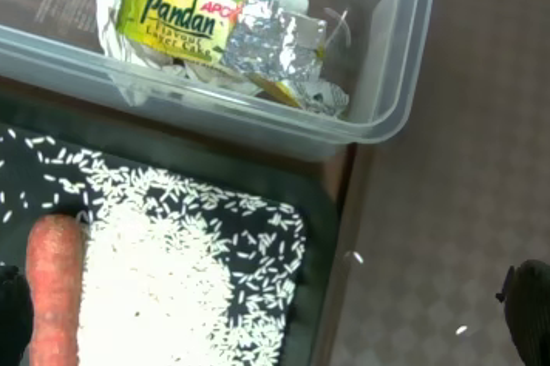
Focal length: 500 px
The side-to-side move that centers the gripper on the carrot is 10.6 centimetres to the left.
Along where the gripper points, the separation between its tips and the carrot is 13.1 centimetres.
